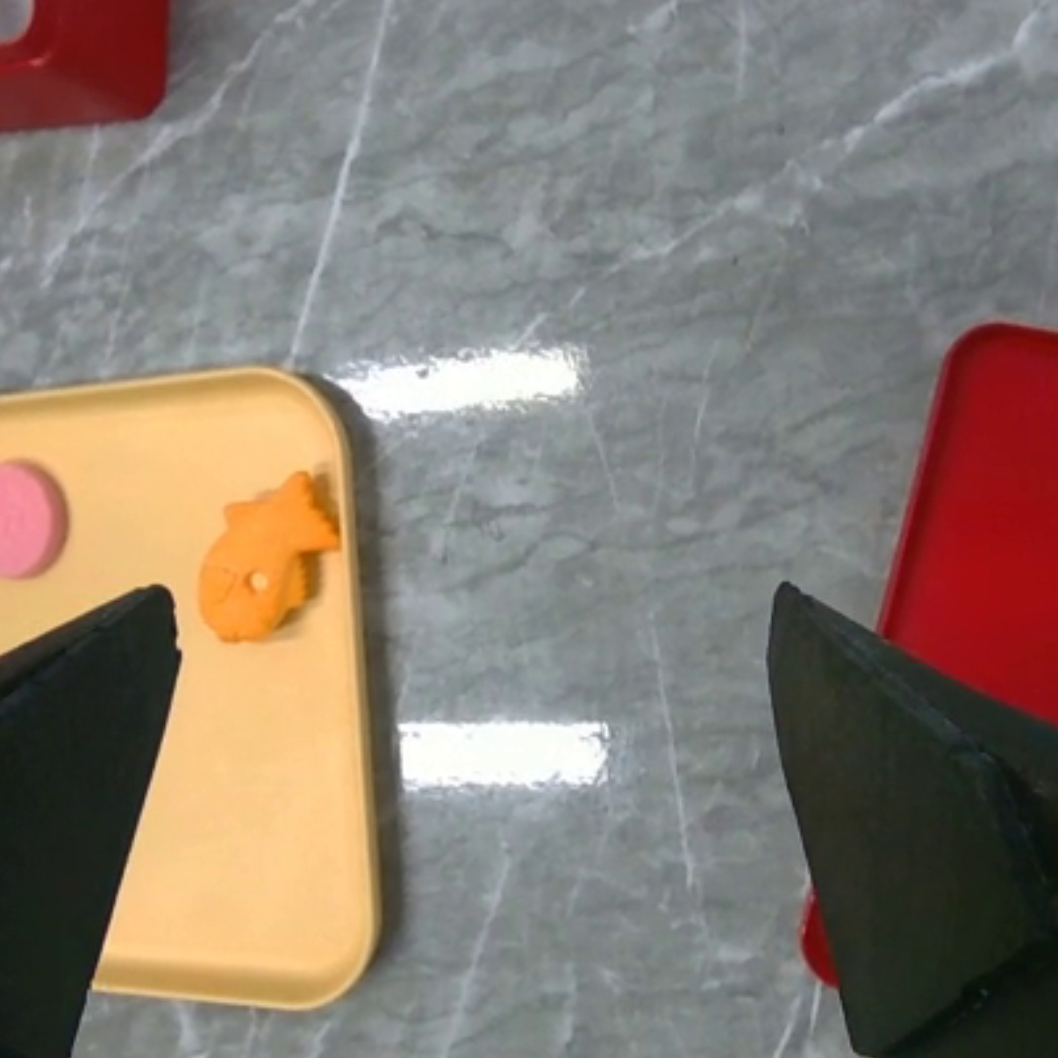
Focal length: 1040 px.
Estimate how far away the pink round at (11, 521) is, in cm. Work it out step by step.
Real span ≈ 4.4 cm
Endpoints: (11, 461), (11, 577)
Span in pixels = 577 − 461 = 116 px
Depth = focal length × real span ÷ span in pixels = 1040 × 4.4 ÷ 116 = 39.4 cm
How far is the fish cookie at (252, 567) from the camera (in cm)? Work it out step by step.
Real span ≈ 5.2 cm
Endpoints: (200, 594), (336, 526)
Span in pixels = √((336 − 200)² + (594 − 526)²) = 152 px
Depth = focal length × real span ÷ span in pixels = 1040 × 5.2 ÷ 152 = 35.6 cm
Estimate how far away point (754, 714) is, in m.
0.318
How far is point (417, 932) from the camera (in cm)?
35.2
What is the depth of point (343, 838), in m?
0.357
